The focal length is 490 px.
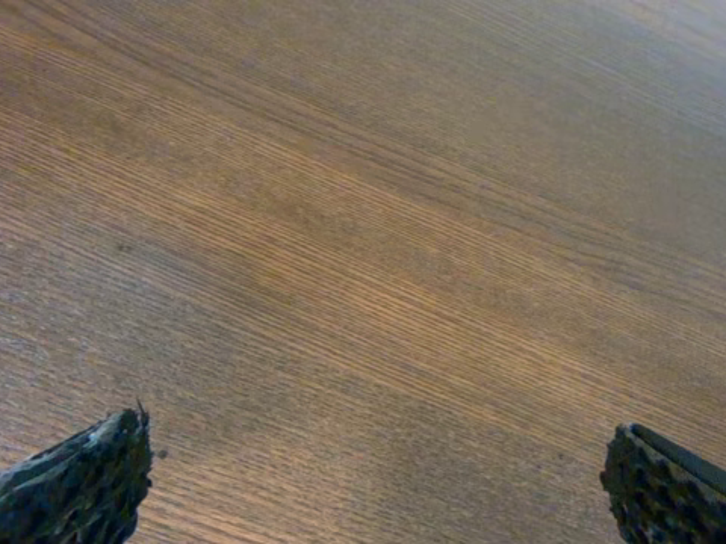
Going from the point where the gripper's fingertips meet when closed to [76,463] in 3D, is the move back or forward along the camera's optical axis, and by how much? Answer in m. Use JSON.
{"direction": "back", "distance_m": 0.018}

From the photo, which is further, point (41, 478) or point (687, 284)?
point (687, 284)

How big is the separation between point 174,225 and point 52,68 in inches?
4.19

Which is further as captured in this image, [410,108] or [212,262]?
[410,108]

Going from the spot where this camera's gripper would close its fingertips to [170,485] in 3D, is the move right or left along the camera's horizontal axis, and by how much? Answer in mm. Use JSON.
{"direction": "left", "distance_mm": 68}

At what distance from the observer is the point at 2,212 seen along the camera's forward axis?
0.199 meters

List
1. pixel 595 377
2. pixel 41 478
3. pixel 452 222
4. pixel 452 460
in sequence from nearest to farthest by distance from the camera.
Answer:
pixel 41 478 → pixel 452 460 → pixel 595 377 → pixel 452 222

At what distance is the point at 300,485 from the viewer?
17.4 centimetres

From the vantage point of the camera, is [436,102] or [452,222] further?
[436,102]

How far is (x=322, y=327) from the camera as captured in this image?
0.205 m

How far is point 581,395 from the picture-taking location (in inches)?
8.45

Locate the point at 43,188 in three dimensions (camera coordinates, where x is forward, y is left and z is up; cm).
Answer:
(20.8, 13.2, 3.5)

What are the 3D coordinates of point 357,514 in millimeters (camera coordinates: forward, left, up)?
(173, 2, -86)

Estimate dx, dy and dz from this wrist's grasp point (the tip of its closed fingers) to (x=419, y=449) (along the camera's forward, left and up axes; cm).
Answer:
(9.3, -1.8, -3.5)

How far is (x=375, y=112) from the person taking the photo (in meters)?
0.274

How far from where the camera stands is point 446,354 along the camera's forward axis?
0.210 meters

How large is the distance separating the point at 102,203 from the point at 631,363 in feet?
0.820

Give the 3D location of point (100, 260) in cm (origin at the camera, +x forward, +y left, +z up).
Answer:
(19.8, 10.3, 0.4)

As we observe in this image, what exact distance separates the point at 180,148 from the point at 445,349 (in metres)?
0.153

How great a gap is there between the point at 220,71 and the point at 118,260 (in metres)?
0.121

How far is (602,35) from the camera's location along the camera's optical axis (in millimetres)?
372

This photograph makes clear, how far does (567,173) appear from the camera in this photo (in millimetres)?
285

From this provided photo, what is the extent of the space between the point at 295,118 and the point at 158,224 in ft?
0.302

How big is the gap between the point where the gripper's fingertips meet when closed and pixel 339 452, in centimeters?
9.4

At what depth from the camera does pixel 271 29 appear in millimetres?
289

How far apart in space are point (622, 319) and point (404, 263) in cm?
11.6

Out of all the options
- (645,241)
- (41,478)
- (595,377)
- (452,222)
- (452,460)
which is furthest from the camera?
(645,241)
